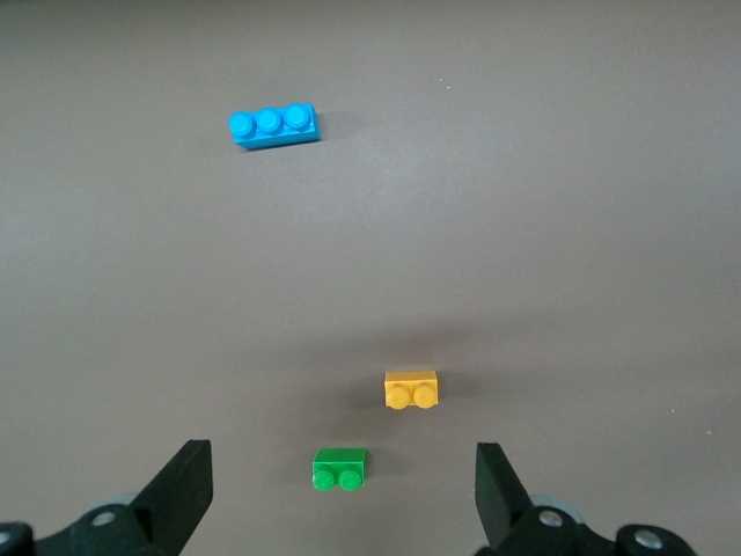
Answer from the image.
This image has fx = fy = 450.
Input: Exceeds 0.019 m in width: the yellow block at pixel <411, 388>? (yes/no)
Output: Yes.
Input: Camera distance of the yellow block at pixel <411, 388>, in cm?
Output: Approx. 53.7 cm.
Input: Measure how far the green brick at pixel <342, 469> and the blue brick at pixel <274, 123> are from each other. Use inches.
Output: Approx. 16.1 in.
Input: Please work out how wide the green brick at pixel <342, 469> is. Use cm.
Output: Approx. 6.5 cm.
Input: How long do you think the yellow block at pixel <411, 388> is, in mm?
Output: Approx. 63 mm.
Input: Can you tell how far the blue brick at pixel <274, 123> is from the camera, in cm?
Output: Approx. 49.1 cm.
